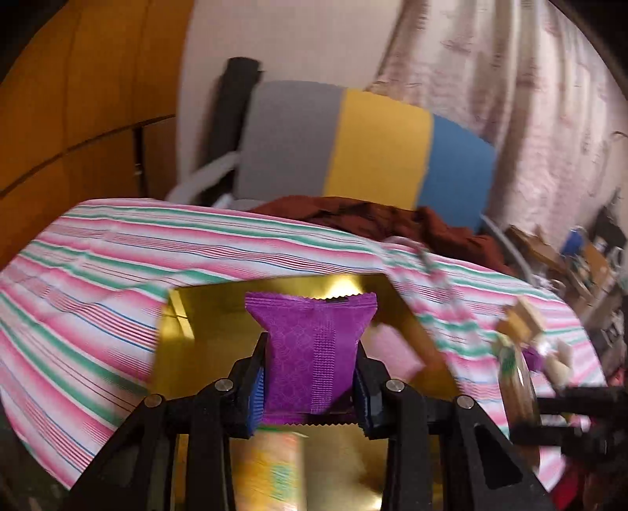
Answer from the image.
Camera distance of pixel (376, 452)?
Around 7.1 in

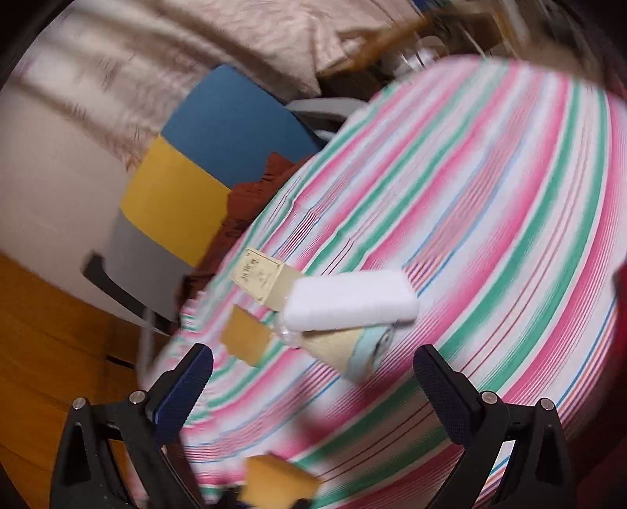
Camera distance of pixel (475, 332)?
Around 5.6 in

